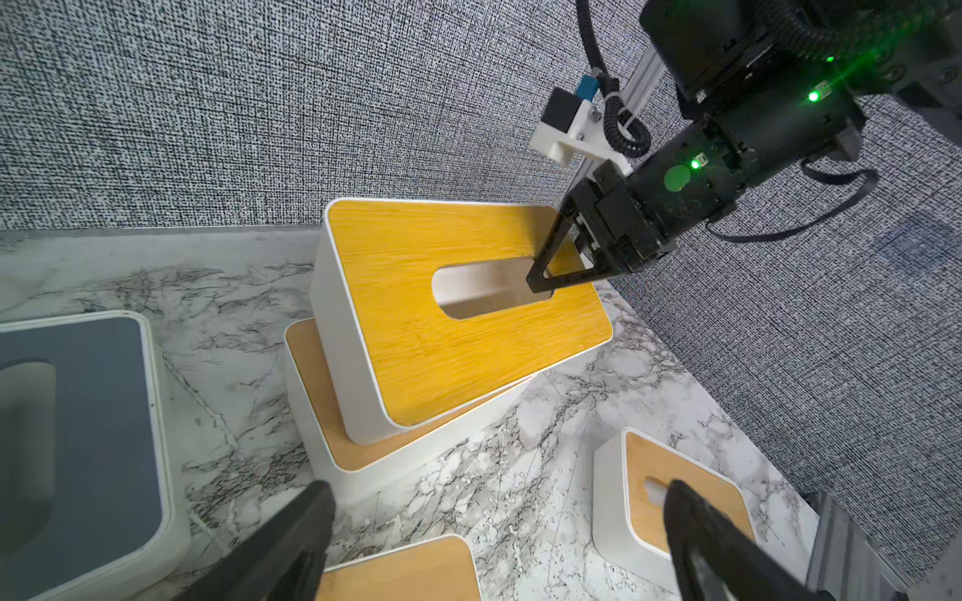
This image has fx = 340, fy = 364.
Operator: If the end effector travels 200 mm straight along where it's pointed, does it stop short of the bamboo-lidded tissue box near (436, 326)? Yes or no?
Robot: No.
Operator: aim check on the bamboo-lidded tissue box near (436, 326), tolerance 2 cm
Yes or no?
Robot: No.
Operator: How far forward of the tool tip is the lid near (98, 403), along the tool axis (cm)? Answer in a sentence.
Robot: Measured along the approach axis, the fingertips are short of the lid near (98, 403) by 11 cm.
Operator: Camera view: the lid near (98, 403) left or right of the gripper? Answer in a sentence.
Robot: The side of the gripper that the lid near (98, 403) is on is the left.
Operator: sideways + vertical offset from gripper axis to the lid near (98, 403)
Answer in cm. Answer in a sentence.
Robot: The sideways and vertical offset from the gripper's axis to the lid near (98, 403) is 26 cm left and 6 cm down.
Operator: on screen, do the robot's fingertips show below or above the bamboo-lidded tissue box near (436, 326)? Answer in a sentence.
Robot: In the camera image, the robot's fingertips are below the bamboo-lidded tissue box near (436, 326).
